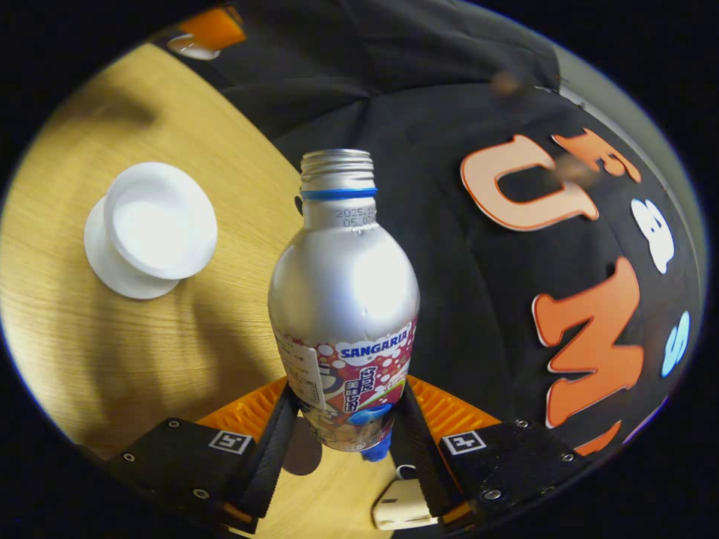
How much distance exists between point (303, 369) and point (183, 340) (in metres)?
0.158

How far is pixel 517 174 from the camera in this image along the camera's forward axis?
46.2cm

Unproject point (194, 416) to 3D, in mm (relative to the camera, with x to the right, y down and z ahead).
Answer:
(-135, 138, 125)

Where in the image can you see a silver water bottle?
(344, 292)

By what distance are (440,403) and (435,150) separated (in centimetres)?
68.2

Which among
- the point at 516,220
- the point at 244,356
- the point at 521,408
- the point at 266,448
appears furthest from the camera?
the point at 516,220

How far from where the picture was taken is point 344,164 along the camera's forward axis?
0.074m

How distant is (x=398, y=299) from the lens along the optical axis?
0.080 metres

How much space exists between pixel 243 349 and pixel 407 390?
0.190m

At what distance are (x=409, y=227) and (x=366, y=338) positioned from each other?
0.502m

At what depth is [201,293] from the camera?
207mm

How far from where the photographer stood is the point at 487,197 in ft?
1.565

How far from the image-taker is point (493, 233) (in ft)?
1.477

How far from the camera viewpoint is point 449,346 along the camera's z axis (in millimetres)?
426

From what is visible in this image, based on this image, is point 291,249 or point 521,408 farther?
point 521,408

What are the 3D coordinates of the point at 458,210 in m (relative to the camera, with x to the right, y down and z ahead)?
(0.227, -0.152, 0.502)

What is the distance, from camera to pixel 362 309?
73mm

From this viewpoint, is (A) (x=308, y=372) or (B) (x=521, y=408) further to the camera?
(B) (x=521, y=408)
